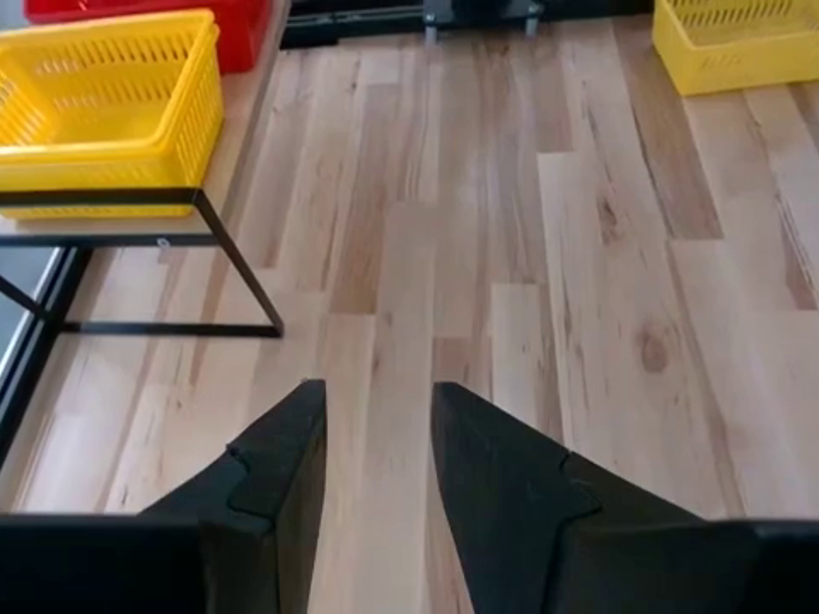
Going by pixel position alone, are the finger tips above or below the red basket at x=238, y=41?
below

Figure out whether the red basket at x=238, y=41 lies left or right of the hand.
left

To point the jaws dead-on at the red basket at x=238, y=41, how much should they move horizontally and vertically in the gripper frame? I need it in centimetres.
left by 7.9 centimetres, up by 10.0 centimetres

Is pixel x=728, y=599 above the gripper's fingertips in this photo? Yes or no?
no

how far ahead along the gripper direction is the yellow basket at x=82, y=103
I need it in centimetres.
30.3 centimetres

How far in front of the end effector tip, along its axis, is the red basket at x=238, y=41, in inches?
12.4 inches

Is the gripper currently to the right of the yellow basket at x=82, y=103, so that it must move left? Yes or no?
yes

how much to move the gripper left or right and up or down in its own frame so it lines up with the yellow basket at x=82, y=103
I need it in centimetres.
left by 18.5 centimetres, up by 6.2 centimetres

